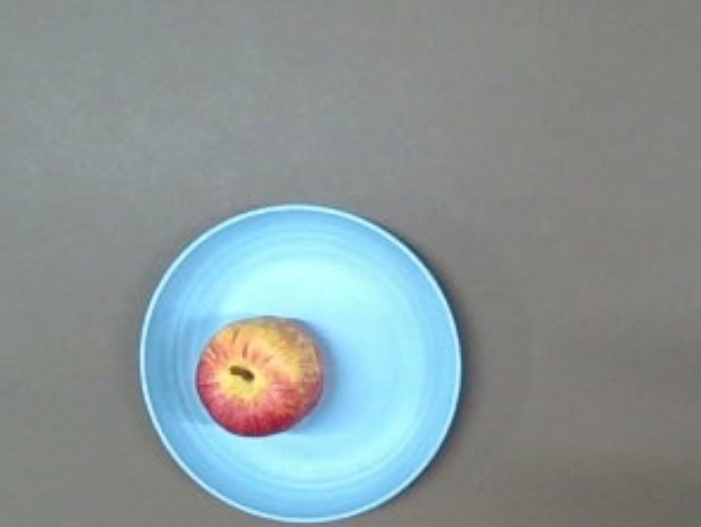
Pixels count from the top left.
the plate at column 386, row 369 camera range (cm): 58.5
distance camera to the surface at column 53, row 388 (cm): 62.6
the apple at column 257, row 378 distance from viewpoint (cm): 54.1
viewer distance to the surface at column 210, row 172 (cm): 60.6
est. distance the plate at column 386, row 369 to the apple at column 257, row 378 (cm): 8.8
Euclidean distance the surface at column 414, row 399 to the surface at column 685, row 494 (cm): 18.9
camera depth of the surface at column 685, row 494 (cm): 56.7
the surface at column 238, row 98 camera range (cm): 60.2
